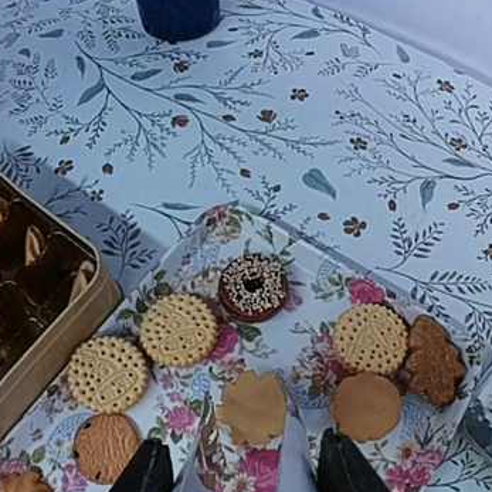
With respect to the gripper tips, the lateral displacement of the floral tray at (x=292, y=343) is 3.2 cm to the right.
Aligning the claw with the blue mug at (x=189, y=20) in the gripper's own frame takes 4.9 cm to the left and 6.4 cm up.
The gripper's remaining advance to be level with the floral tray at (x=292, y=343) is 16.5 cm.
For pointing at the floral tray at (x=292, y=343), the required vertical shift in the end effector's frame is down.
